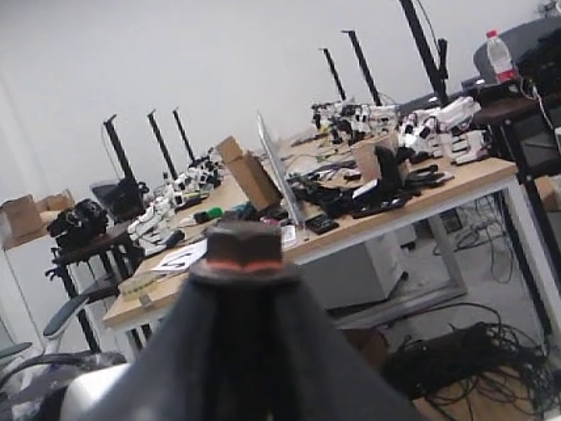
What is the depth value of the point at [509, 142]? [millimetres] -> 1887
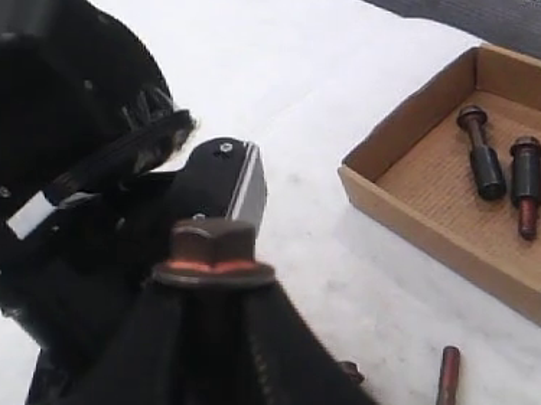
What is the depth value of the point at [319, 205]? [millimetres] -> 518
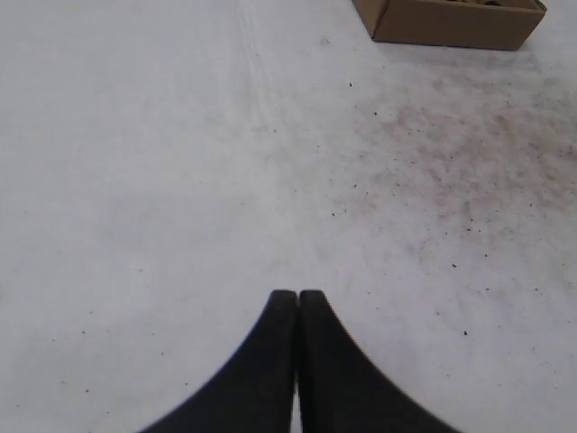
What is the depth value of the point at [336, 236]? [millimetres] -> 242
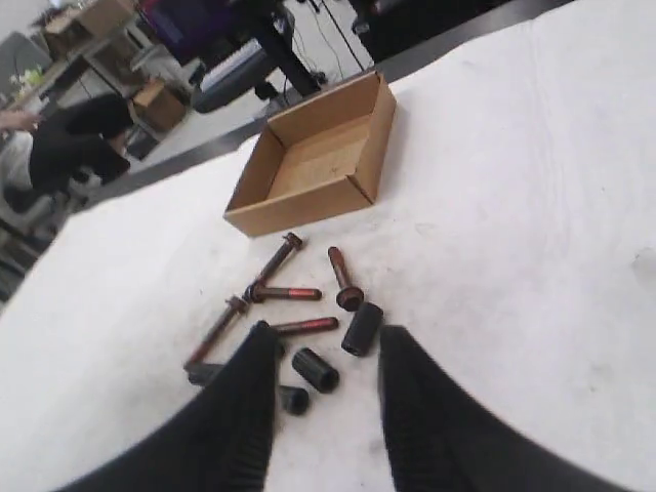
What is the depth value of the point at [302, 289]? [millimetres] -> 401
